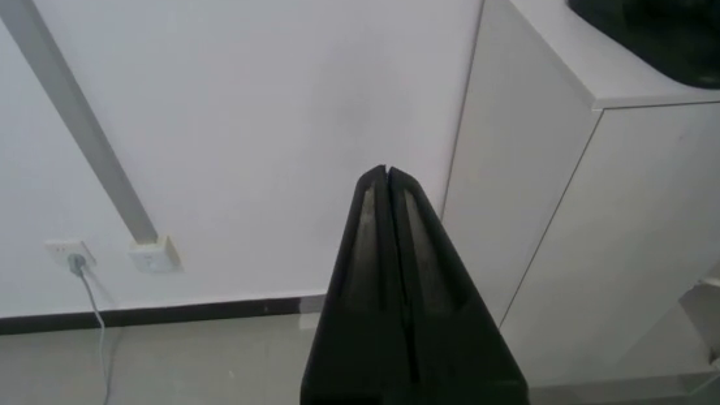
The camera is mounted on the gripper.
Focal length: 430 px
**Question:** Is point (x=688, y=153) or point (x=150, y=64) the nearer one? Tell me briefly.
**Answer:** Closer: point (x=688, y=153)

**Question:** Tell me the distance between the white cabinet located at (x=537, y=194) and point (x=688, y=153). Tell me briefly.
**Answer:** That's roughly 12.6 centimeters.

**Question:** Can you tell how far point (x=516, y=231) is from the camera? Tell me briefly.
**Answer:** The depth is 49.6 centimeters.

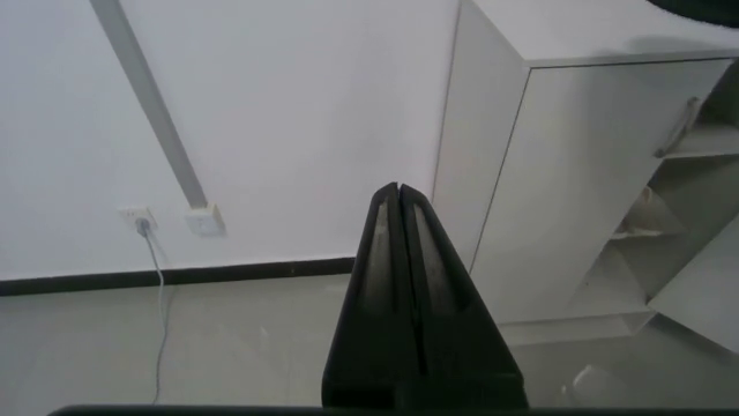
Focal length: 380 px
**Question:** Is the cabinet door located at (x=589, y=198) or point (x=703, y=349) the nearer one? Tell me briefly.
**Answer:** Closer: the cabinet door located at (x=589, y=198)

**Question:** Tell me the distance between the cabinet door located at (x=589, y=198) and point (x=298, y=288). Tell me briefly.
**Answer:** That's roughly 78.4 centimeters.

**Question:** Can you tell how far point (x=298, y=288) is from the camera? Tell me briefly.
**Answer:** The depth is 110.0 centimeters.

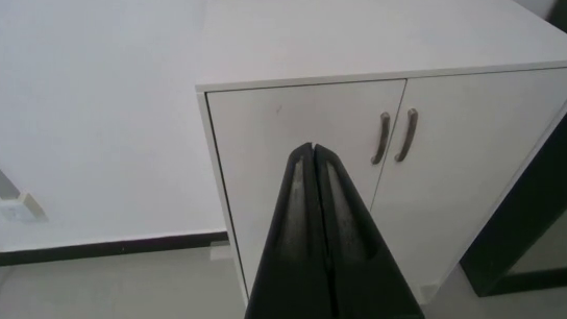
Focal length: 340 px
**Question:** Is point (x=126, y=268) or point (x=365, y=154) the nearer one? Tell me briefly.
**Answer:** Closer: point (x=365, y=154)

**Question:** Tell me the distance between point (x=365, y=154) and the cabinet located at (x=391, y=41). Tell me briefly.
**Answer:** That's roughly 16.0 centimeters.

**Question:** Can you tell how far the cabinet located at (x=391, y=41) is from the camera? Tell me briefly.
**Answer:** The depth is 46.8 centimeters.

